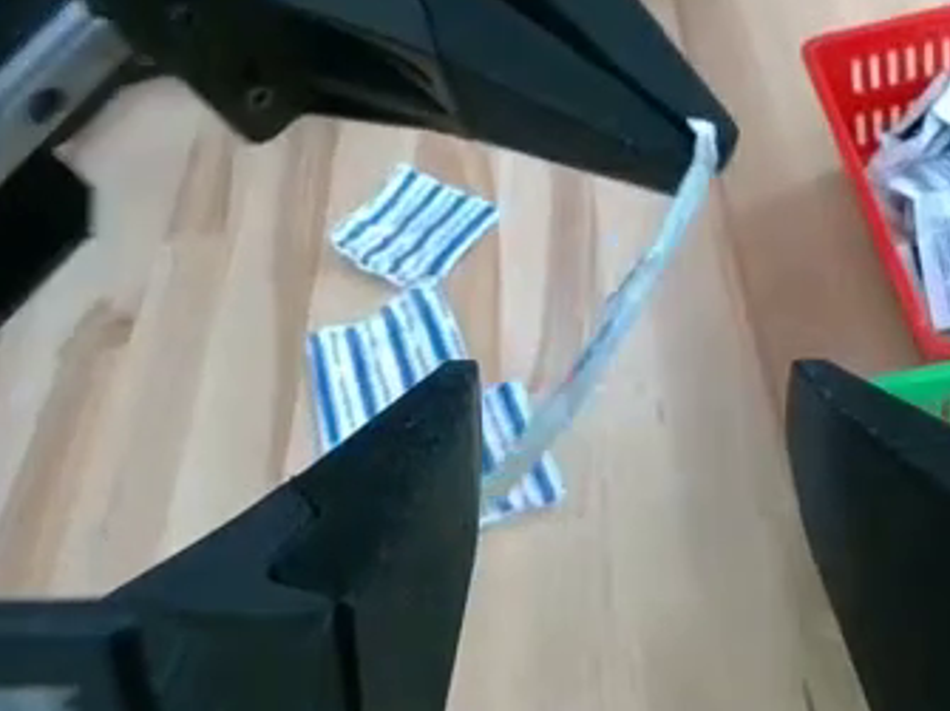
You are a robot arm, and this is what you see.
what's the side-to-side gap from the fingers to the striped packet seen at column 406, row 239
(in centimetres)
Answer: 8.5 cm left
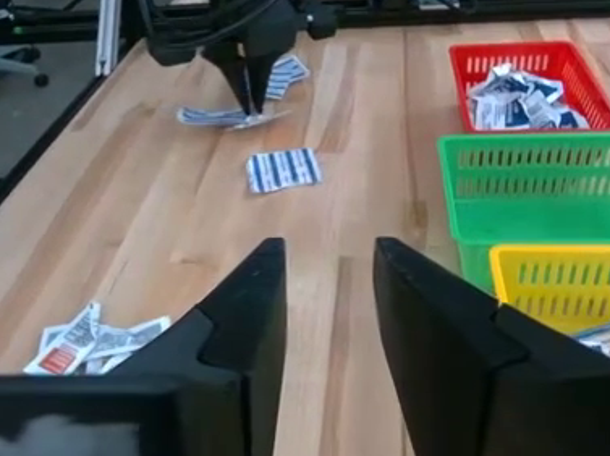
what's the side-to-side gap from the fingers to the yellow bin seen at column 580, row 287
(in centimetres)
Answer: 16.0 cm right
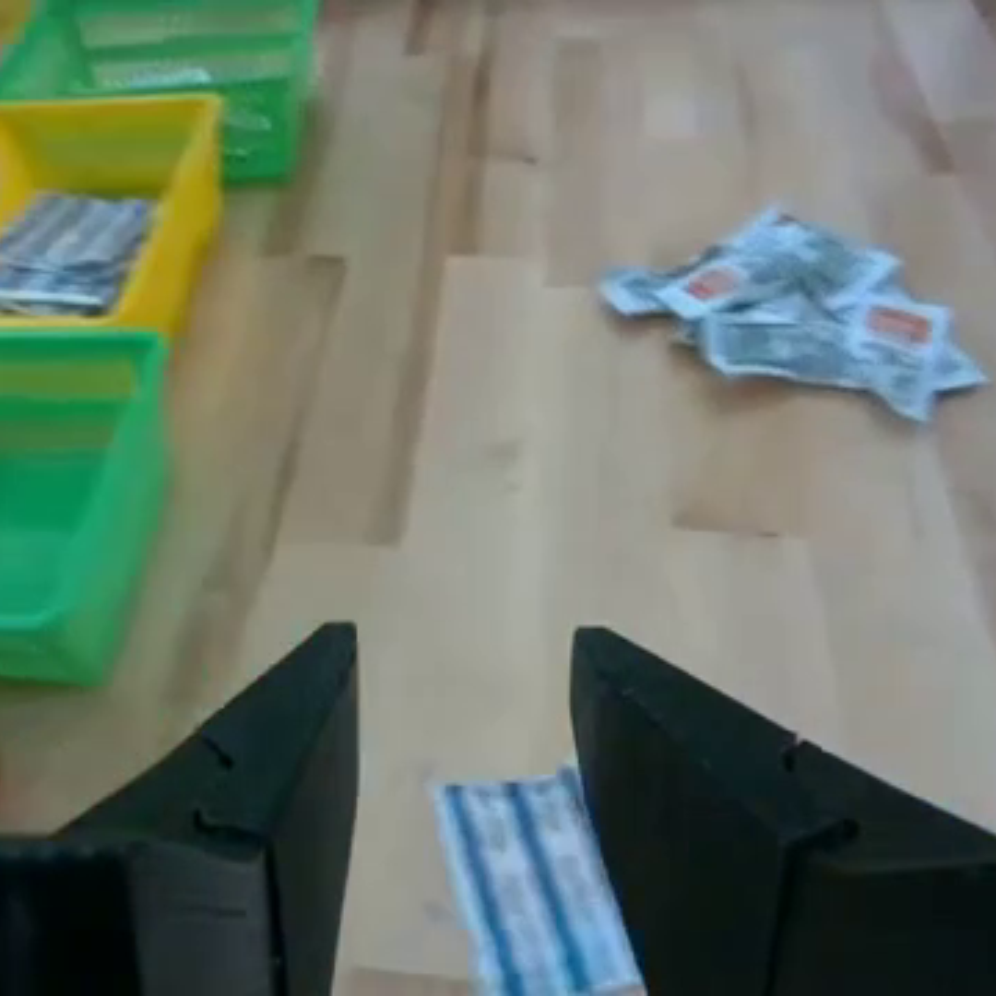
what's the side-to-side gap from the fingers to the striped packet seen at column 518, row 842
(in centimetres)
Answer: 2.4 cm right
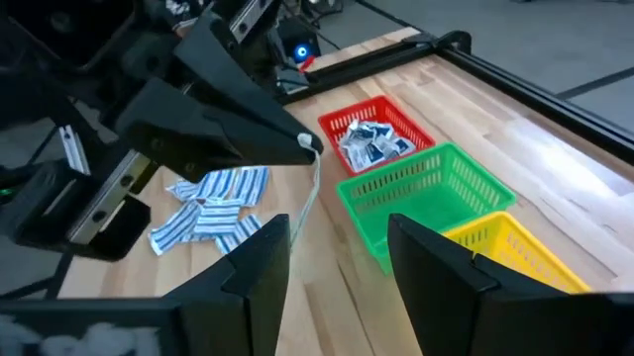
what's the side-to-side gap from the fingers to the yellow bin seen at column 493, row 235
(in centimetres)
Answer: 16.0 cm right
